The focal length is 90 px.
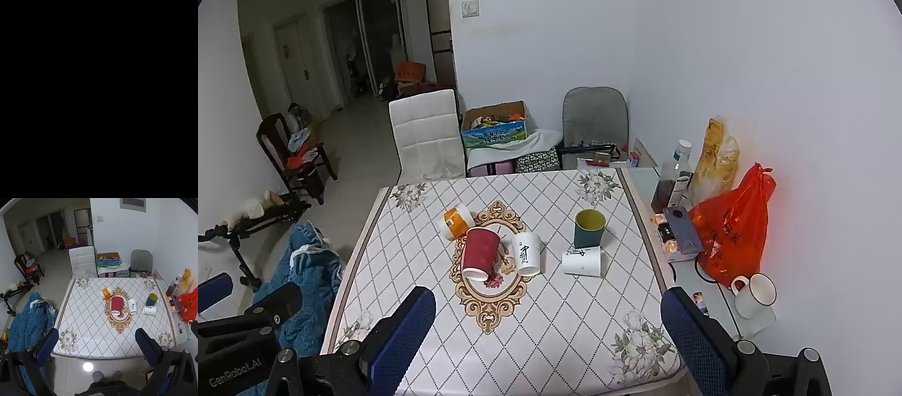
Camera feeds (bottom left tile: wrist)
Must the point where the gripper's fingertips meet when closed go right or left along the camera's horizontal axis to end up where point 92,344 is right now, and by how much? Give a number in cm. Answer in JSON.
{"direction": "left", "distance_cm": 3.2}

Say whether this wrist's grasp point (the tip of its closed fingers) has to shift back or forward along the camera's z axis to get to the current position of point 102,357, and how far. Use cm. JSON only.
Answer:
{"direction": "forward", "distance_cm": 33.7}

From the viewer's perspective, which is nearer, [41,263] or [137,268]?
[137,268]

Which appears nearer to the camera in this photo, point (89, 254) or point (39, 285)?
point (89, 254)

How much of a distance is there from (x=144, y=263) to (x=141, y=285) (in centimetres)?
84.2

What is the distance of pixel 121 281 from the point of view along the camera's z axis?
876 millimetres

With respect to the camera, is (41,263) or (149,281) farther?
(41,263)

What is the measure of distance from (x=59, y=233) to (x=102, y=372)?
5149 millimetres

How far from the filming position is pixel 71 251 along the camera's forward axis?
1.311 meters

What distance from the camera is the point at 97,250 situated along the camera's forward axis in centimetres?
145.3

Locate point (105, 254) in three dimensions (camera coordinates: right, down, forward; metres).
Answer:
(0.118, -0.723, 1.475)

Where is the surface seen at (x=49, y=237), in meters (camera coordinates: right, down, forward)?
(-2.600, -3.243, 3.772)

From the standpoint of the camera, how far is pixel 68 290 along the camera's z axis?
841 mm

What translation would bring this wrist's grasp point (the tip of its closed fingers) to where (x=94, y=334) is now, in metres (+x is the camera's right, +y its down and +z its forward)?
(-0.024, 0.199, 0.431)

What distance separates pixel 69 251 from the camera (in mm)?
1307

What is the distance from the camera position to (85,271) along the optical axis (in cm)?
154.2

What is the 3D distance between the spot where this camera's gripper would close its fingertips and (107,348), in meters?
0.455

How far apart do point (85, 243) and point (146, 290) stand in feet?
12.649

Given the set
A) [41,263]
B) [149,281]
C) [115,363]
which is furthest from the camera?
[41,263]

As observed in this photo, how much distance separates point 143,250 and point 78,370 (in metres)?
2.096

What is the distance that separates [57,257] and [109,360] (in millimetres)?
3813

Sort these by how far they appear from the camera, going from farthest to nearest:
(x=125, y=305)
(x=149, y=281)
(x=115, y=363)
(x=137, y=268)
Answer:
1. (x=137, y=268)
2. (x=115, y=363)
3. (x=149, y=281)
4. (x=125, y=305)

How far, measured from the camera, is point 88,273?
153.3 cm

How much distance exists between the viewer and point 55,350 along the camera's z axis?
0.487 meters

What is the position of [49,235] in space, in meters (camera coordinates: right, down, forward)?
(-2.579, -3.332, 3.648)

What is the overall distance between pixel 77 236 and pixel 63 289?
9.626ft

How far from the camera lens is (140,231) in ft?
3.589
